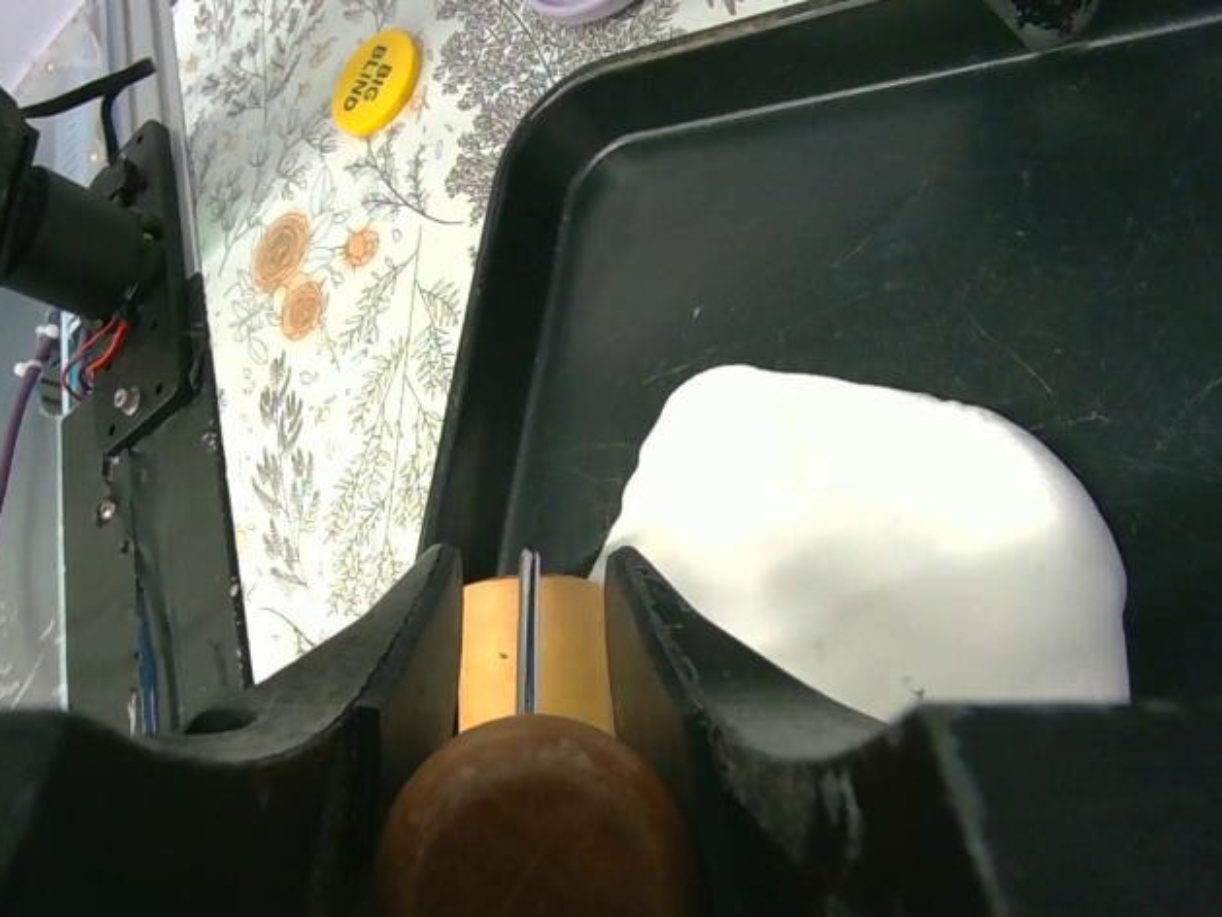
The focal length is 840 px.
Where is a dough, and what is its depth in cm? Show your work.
Position in the image: (861, 519)
Opposite edges: (639, 457), (1121, 633)
Apparent size = √((1121 - 639)² + (633 - 457)²) = 513 px
Real size ≈ 12.4 cm
Distance = focal length · real size / apparent size = 840 · 12.4 / 513 = 20.3 cm
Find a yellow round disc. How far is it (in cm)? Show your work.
Position in the image: (379, 70)
Opposite edges: (351, 132), (401, 33)
Apparent size = √((401 - 351)² + (132 - 33)²) = 111 px
Real size ≈ 5.0 cm
Distance = focal length · real size / apparent size = 840 · 5.0 / 111 = 37.8 cm
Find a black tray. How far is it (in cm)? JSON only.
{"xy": [844, 193], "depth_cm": 23.7}
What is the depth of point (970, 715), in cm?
3.4
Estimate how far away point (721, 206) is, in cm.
25.9
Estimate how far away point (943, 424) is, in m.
0.197
